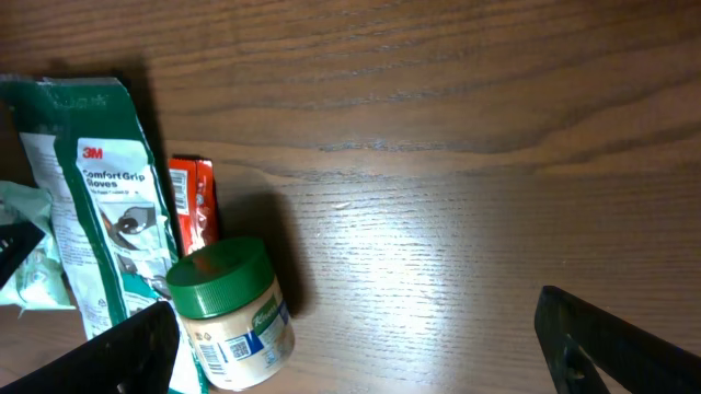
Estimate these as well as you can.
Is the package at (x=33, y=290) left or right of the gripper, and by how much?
I'd say 286 millimeters left.
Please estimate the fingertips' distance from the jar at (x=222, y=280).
Looks like 139 millimeters.
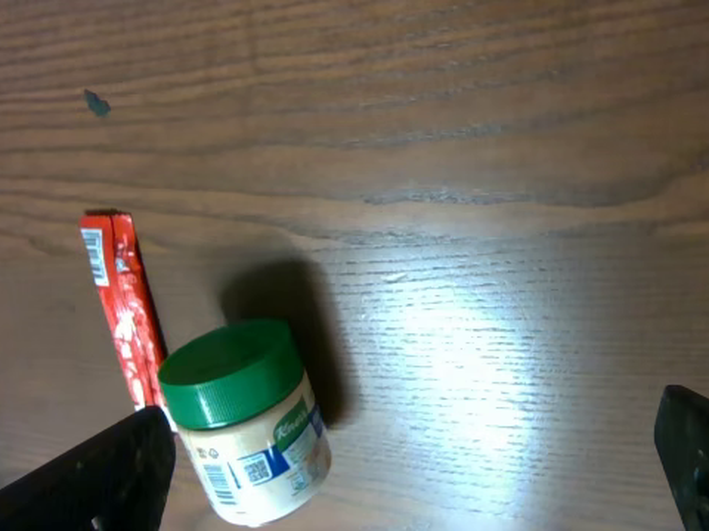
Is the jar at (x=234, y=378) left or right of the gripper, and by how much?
I'd say 75 millimeters left.
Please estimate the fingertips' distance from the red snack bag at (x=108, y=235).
Looks like 244 millimeters.
